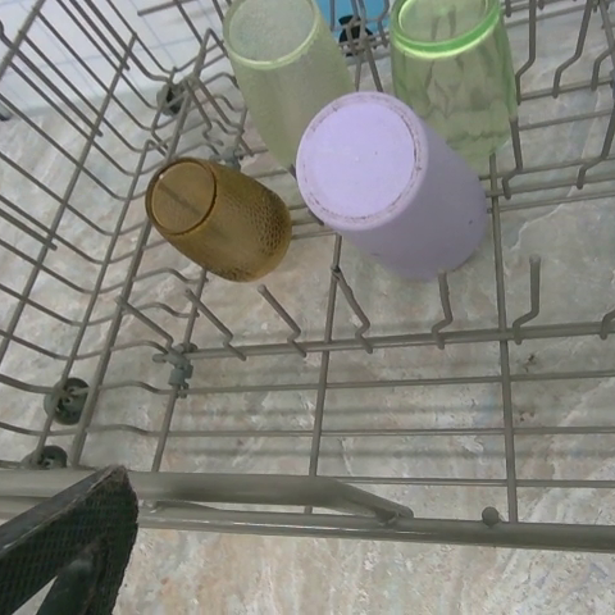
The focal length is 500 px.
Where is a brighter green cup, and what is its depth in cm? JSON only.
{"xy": [455, 65], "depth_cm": 27.6}
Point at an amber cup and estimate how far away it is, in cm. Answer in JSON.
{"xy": [215, 218], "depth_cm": 29.5}
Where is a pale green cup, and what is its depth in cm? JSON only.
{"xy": [287, 58], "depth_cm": 27.8}
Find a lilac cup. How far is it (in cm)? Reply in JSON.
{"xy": [388, 180], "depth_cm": 20.9}
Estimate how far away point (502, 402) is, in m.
0.300
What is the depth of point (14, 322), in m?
0.366
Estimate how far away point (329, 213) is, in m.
0.218
